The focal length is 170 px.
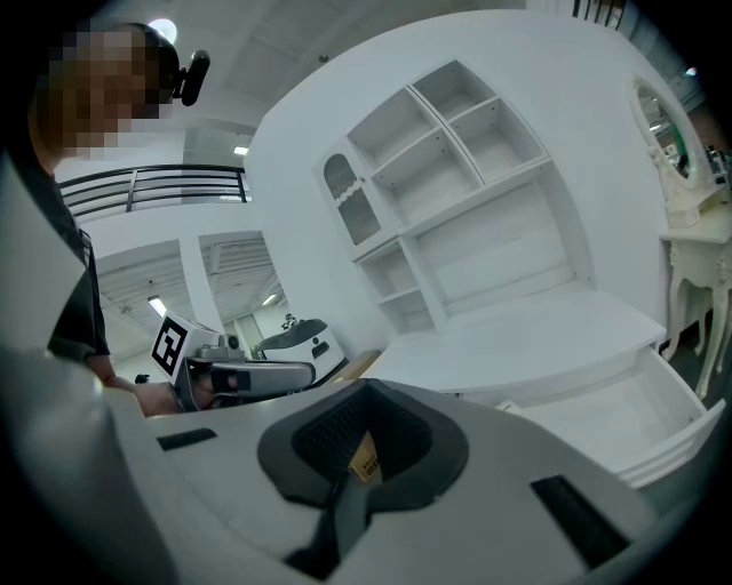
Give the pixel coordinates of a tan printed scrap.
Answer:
[364,464]

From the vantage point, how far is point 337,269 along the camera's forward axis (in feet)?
4.448

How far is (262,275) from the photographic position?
3639mm

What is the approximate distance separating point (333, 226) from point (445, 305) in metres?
0.981

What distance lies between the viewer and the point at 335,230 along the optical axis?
126.8 cm

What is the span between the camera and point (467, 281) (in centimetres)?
84.9

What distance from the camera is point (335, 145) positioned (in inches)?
30.80

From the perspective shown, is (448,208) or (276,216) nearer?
(448,208)

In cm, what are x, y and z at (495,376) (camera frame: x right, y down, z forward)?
(33.2, 21.9, 35.8)

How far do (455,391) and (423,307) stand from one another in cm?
65.1

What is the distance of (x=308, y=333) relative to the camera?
3.922 feet

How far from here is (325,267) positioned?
1438 millimetres

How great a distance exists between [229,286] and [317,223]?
3.065 meters

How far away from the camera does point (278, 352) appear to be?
3.408ft

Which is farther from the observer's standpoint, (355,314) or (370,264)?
(355,314)

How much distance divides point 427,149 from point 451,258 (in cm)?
56.6

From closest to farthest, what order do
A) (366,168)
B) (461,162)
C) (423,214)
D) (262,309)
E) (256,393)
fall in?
(256,393) < (461,162) < (366,168) < (423,214) < (262,309)

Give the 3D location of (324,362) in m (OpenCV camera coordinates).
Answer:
(-0.309, 0.514, 1.172)
